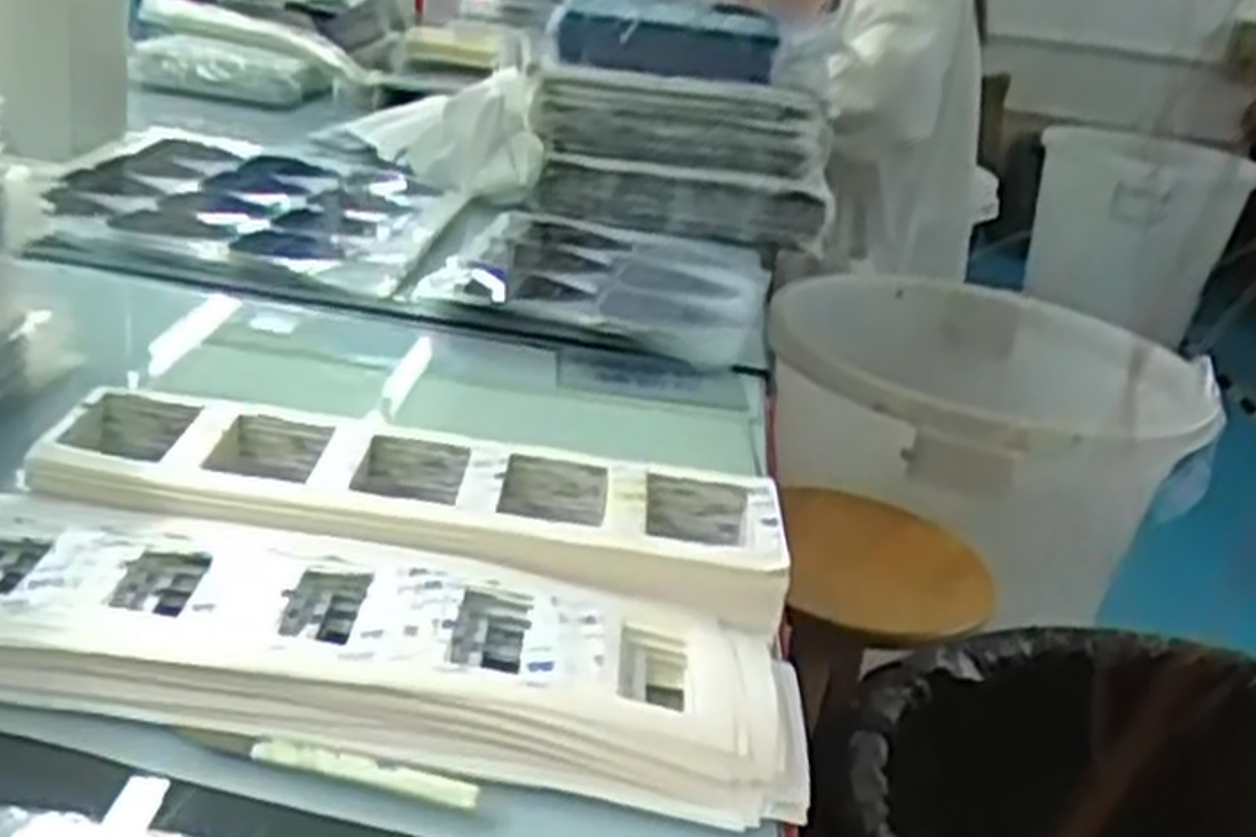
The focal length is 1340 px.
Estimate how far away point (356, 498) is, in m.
0.56
